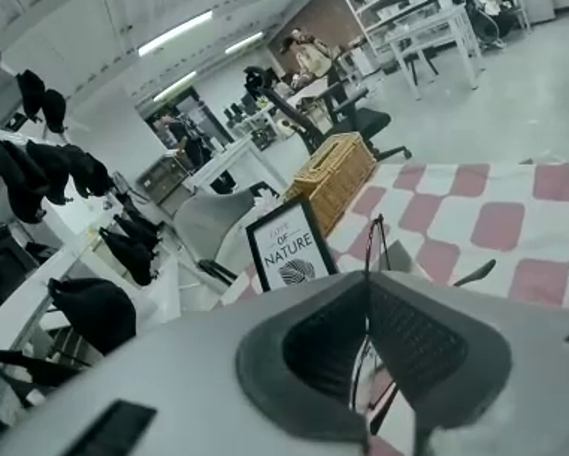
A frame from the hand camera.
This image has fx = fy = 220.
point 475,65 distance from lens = 149.6 cm
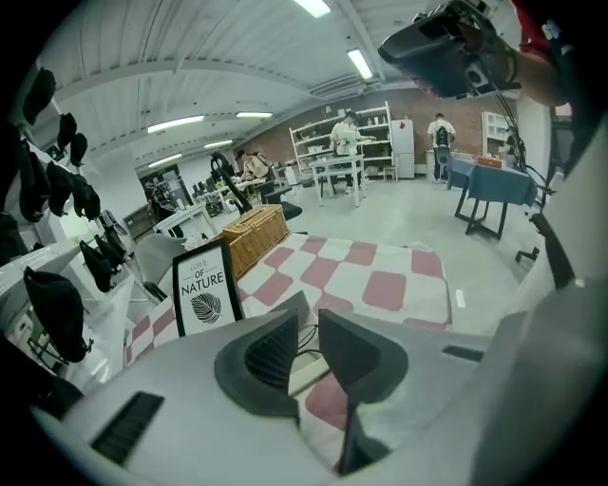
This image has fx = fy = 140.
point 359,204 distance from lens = 230.9 cm
